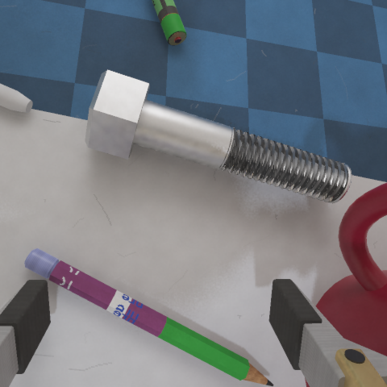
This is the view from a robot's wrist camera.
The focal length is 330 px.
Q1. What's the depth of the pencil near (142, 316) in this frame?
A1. 12.8 cm

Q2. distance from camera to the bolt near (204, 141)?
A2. 13.6 cm

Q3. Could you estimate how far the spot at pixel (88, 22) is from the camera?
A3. 16.5 cm

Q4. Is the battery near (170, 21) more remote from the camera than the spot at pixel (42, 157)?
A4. Yes

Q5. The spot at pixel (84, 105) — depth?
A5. 15.3 cm

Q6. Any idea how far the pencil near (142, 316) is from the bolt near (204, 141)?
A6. 7.4 cm

